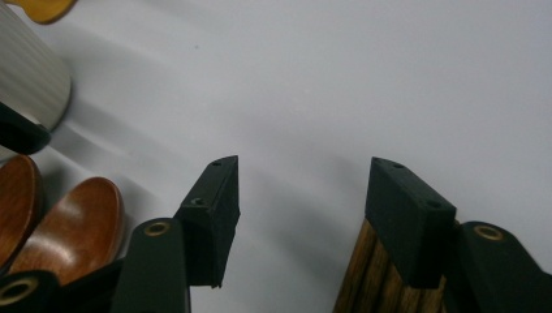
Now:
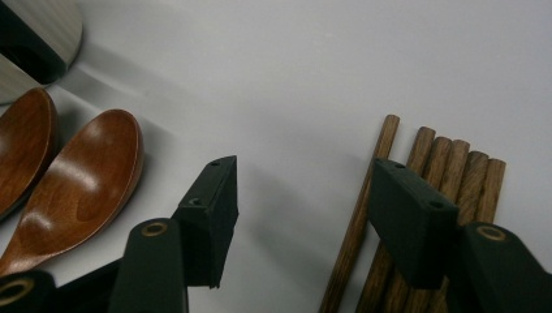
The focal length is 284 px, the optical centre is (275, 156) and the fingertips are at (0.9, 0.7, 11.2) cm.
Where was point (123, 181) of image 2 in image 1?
[103, 248]
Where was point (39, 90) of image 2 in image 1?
[24, 157]
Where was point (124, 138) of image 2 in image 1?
[105, 204]
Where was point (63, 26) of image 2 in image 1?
[49, 88]
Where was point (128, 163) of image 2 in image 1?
[109, 228]
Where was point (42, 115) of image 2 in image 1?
[27, 181]
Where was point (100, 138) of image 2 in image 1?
[83, 205]
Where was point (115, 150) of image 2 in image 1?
[97, 216]
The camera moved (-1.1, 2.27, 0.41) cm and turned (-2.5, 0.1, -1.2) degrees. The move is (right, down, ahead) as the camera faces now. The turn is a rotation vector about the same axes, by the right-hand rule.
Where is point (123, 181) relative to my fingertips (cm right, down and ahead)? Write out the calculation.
Match in image 1: (103, 248)
Lens distortion: small
Without the rotation = (103, 248) rotated by (2.5, -0.1, 1.2) degrees = (103, 231)
Disparity in y = 231 - 181 = 50 px
Pixels from centre = 231 - 156 = 75 px
Depth = (focal length * move down - pixels from centre * move ahead) / disparity = (284 * 2.27 - 75 * 0.41) / 50 = (644.68 - 30.75) / 50 = 613.93 / 50 = 12.3 cm
Right of the camera = (x - centre x) * depth / focal length = (123 - 275) * 12.3 / 284 = -6.6 cm
Down from the camera = (y - centre y) * depth / focal length = (181 - 156) * 12.3 / 284 = 1.1 cm
From the fingertips = (right, down, depth) - fingertips = (-6.6, 1.1, 12.3) - (0.9, 0.7, 11.2) = (-7.5, 0.4, 1.1) cm
Is that point where the fingertips would close? no
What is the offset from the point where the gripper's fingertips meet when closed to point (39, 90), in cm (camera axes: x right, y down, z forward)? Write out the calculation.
Match in image 1: (24, 157)
Lens distortion: small
Without the rotation = (24, 157) rotated by (2.5, -0.1, 1.2) degrees = (23, 139)
Disparity in y = 139 - 90 = 49 px
Pixels from centre = 139 - 156 = -17 px
Depth = (focal length * move down - pixels from centre * move ahead) / disparity = (284 * 2.27 - (-17) * 0.41) / 49 = (644.68 - (-6.97)) / 49 = 651.65 / 49 = 13.3 cm
Right of the camera = (x - centre x) * depth / focal length = (39 - 275) * 13.3 / 284 = -11.1 cm
Down from the camera = (y - centre y) * depth / focal length = (90 - 156) * 13.3 / 284 = -3.1 cm
From the fingertips = (right, down, depth) - fingertips = (-11.1, -3.1, 13.3) - (0.9, 0.7, 11.2) = (-12.0, -3.8, 2.1) cm
Is that point where the fingertips would close? no
